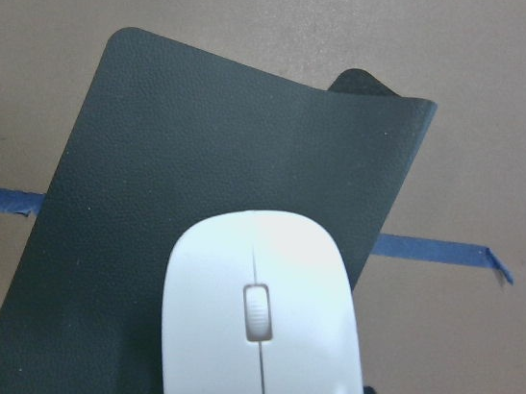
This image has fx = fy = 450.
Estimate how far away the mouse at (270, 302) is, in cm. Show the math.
Actual size ≈ 6.3 cm
Opposite edges: (162, 302), (352, 302)
Size in pixels = 352 - 162 = 190 px
Depth = focal length × actual size / size in pixels = 450 × 6.3 / 190 = 14.9 cm
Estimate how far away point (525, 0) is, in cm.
22.2
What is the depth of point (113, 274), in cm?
18.5
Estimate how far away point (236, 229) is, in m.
0.154
